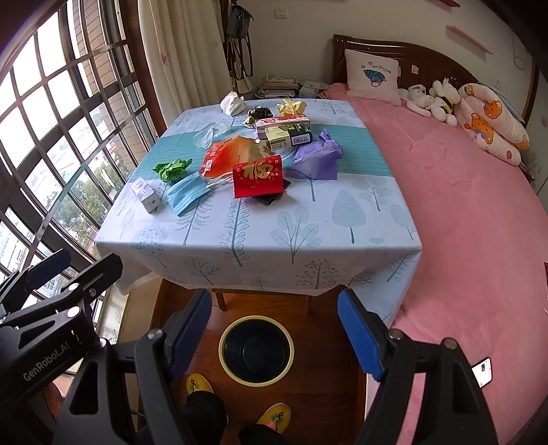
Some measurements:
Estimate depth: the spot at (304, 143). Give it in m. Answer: 0.426 metres
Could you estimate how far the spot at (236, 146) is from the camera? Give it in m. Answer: 0.422 metres
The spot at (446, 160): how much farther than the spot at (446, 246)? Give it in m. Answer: 0.223 metres
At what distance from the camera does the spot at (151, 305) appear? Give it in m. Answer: 0.809 metres
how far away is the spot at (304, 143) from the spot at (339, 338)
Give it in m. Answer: 0.774 metres
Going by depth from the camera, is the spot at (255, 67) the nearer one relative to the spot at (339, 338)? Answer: No
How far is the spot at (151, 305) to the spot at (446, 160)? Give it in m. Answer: 1.500 metres
